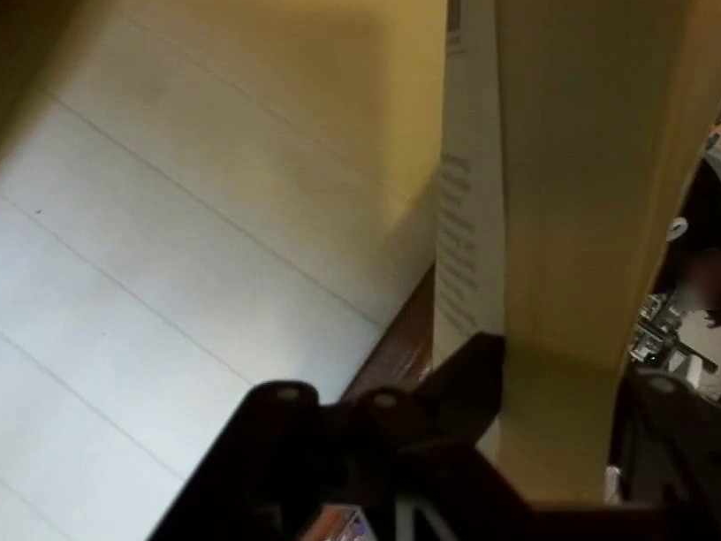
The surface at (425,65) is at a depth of 44 cm.
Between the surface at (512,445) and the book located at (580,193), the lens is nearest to the book located at (580,193).
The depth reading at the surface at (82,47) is 50 cm.
